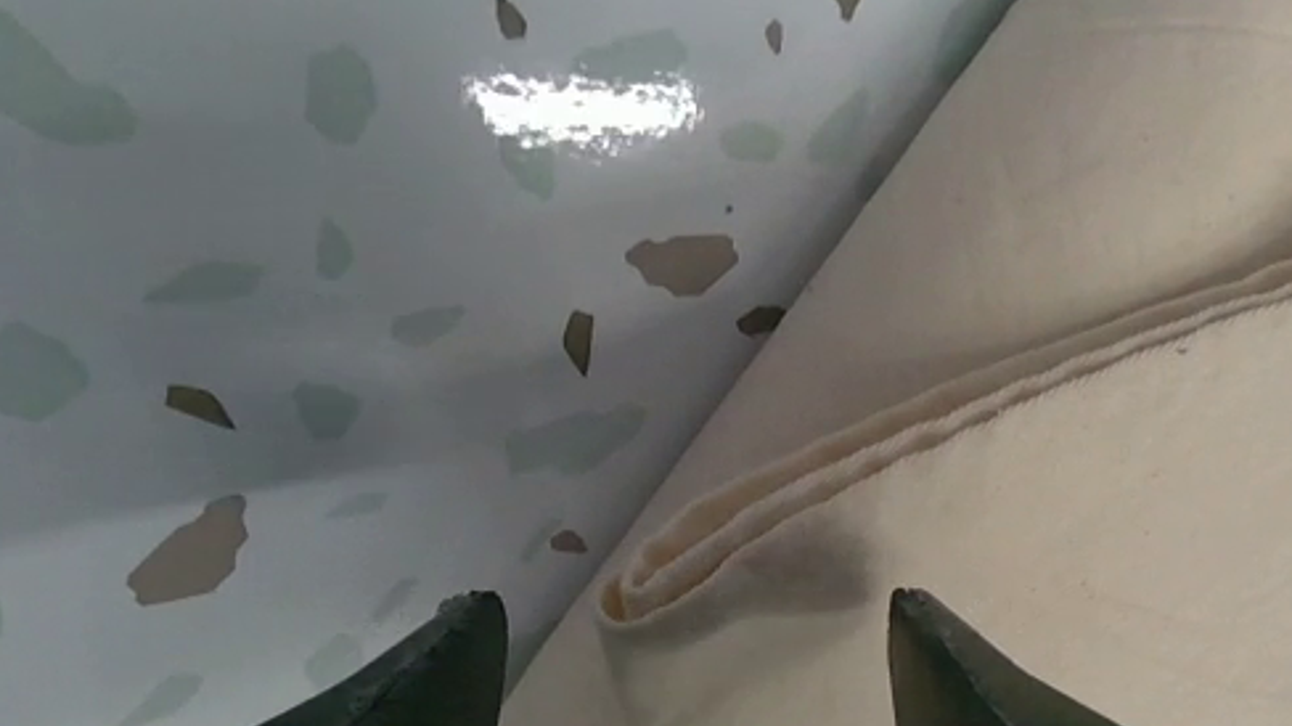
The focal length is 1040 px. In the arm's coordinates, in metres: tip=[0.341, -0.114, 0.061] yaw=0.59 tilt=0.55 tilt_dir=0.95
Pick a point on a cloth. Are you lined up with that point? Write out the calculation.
Cloth: at (1200, 327)
Going straight down, the gripper lands at: (698, 600)
Offset right in the image ≈ 0.081 m
Offset up in the image ≈ 0.028 m
Image right, in the arm's axes = (cos(yaw), sin(yaw)) = (cos(0.59), sin(0.59)) = (0.831, 0.556)
Image up, in the arm's axes = (-sin(yaw), cos(yaw)) = (-0.556, 0.831)
Move = offset right × image right + offset up × image up = 0.081 × (0.831, 0.556) + 0.028 × (-0.556, 0.831) = (0.052, 0.068) m
Target = tip + move = (0.341, -0.114) + (0.052, 0.068) = (0.393, -0.046) m
Length of the move = √(0.052² + 0.068²) = 0.086 m
Lined up (within 0.02 m)? 0.086 ≥ 0.02, so no
